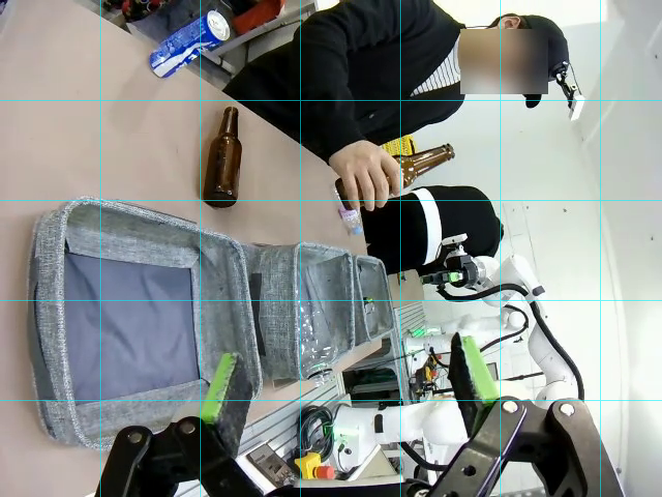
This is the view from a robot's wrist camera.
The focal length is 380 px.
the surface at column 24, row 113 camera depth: 0.28 meters.
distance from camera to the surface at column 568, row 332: 2.98 meters.
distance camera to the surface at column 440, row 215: 1.58 meters.
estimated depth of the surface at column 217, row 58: 2.08 meters.
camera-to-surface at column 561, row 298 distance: 3.02 meters.
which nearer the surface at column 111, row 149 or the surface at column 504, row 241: The surface at column 111, row 149.
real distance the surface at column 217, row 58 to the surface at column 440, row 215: 1.68 meters.
